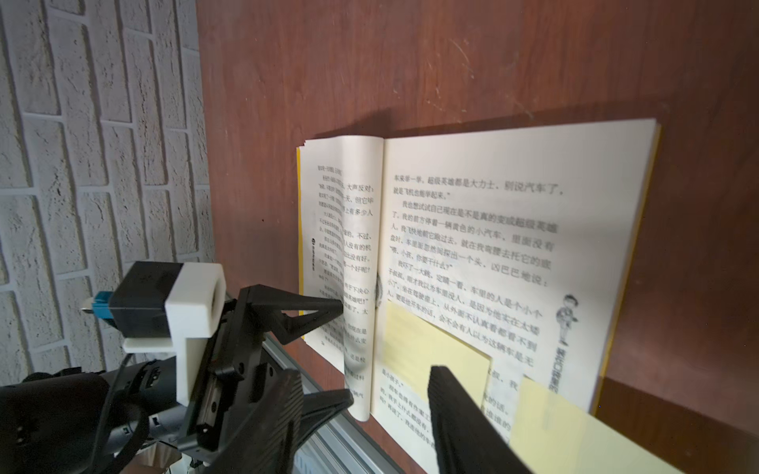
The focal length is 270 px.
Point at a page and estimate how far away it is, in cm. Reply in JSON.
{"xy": [510, 209], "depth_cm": 13.3}
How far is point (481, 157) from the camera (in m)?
0.142
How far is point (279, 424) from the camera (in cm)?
7.3
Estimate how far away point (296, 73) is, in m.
0.278
